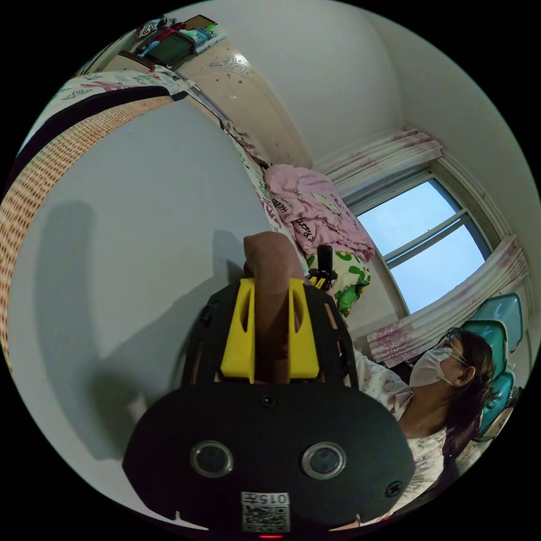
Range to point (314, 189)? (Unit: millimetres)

1339 mm

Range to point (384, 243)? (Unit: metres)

1.977 m

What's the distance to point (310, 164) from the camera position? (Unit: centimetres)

262.2 cm

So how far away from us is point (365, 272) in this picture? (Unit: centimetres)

123.0 cm

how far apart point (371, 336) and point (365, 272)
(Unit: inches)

31.0 in

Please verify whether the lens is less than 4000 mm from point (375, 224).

Yes

